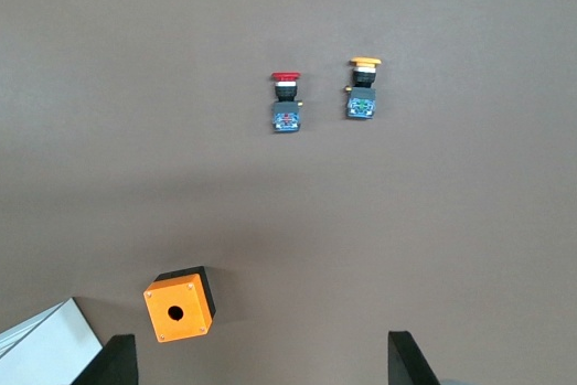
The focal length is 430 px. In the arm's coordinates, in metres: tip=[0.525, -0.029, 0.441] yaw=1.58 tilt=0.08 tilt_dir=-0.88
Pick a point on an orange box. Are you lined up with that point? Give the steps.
Orange box: at (179, 305)
Spot straight below the gripper: (298, 175)
Error right in the image ≈ -0.161 m
Error up in the image ≈ -0.169 m
Image right, in the arm's axes = (cos(yaw), sin(yaw)) = (cos(1.58), sin(1.58)) = (-0.009, 1.000)
Image up, in the arm's axes = (-sin(yaw), cos(yaw)) = (-1.000, -0.009)
Move = error right × image right + error up × image up = -0.161 × (-0.009, 1.000) + (-0.169) × (-1.000, -0.009) = (0.170, -0.159) m
New position = tip + move = (0.525, -0.029) + (0.170, -0.159) = (0.695, -0.188) m
Distance to move = √(0.170² + (-0.159)²) = 0.233 m
Lined up (within 0.02 m)? 0.233 ≥ 0.02, so no
